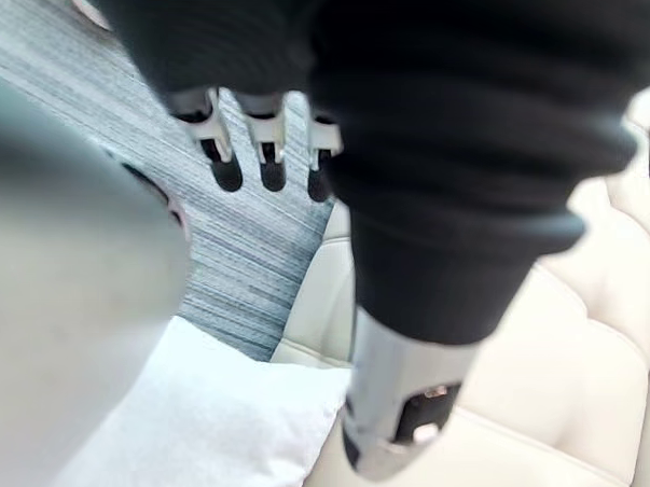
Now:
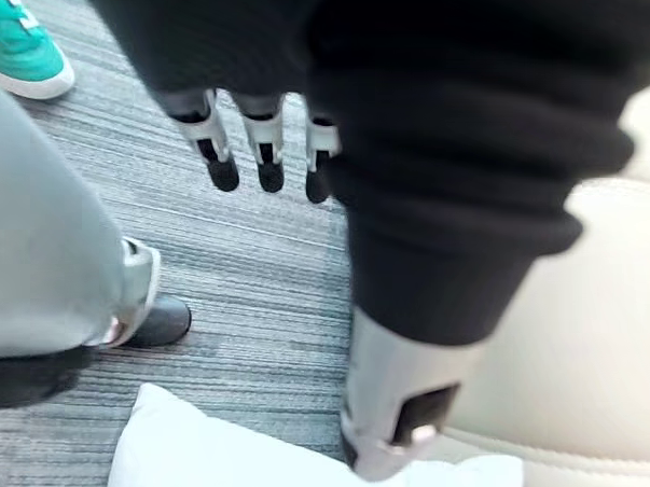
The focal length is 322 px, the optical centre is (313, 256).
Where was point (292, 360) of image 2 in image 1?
[247, 299]
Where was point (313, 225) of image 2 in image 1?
[296, 203]
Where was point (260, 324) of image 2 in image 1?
[230, 265]
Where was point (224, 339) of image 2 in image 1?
[200, 267]
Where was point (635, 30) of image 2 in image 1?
on the gripper
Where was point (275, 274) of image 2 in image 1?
[254, 231]
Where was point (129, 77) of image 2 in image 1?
hidden
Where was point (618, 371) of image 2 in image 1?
hidden
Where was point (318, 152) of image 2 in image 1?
on the gripper
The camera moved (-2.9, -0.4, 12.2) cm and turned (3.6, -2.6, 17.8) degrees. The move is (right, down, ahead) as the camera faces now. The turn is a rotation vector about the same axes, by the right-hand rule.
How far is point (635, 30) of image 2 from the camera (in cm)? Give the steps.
In image 1: it moves with the camera, so can't triangulate
Depth by eye: about 3.7 cm
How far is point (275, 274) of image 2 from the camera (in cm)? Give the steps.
In image 1: (254, 231)
Lens distortion: small
Without the rotation = (254, 231) rotated by (-3.6, 2.6, -17.8) degrees = (267, 268)
Parallax in x = 267 - 275 = -8 px, too small to triangulate
Depth by eye: about 48.1 cm
